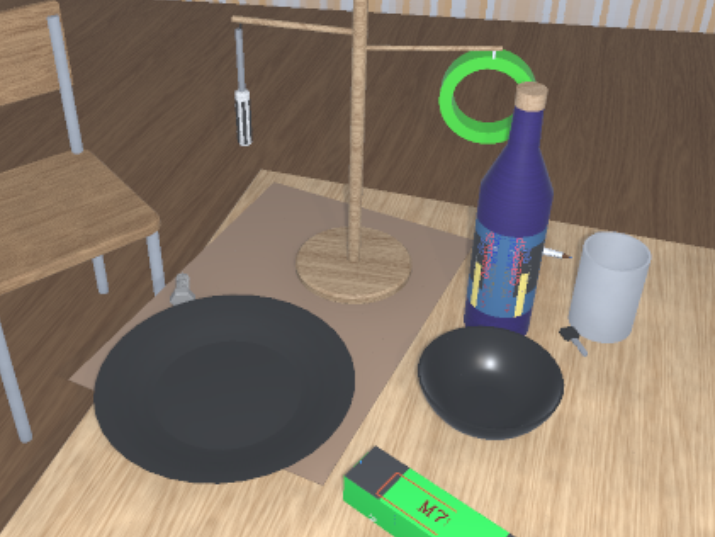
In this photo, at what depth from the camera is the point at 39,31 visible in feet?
6.499

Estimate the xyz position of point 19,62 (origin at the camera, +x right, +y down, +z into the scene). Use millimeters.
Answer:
(-774, -472, 1987)

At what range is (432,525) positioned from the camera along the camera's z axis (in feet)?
2.512

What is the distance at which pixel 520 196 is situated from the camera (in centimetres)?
88.0

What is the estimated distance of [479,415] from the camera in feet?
2.985

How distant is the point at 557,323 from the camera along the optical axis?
1029 mm

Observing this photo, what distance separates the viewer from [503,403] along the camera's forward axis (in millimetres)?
923

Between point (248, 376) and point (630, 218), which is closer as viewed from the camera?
point (248, 376)

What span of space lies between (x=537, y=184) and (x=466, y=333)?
0.180 metres

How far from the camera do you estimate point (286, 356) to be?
968 millimetres

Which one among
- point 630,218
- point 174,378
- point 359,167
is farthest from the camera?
point 630,218

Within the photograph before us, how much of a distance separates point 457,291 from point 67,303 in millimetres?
1661

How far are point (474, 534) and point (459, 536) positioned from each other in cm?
1.3

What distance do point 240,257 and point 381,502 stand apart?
1.403 ft

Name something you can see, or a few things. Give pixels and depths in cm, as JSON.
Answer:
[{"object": "bottle", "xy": [512, 223], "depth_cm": 89.6}, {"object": "bowl", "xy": [489, 381], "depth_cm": 94.6}, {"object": "mug", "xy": [608, 289], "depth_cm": 95.9}, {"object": "box", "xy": [444, 531], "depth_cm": 76.2}]

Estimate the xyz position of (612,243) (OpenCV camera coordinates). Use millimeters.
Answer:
(291, -28, 1004)

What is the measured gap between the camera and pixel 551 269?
1.109m
